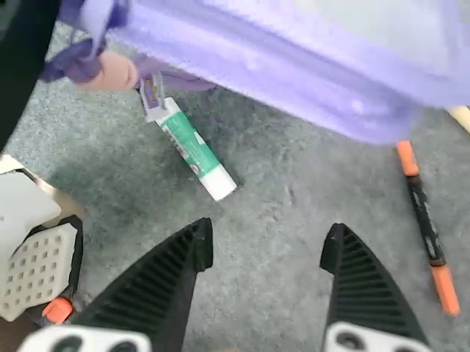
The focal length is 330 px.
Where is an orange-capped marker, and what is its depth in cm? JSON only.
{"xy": [426, 228], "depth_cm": 24.5}
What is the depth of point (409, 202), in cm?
25.2
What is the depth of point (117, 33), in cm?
9.5
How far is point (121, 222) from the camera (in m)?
0.26
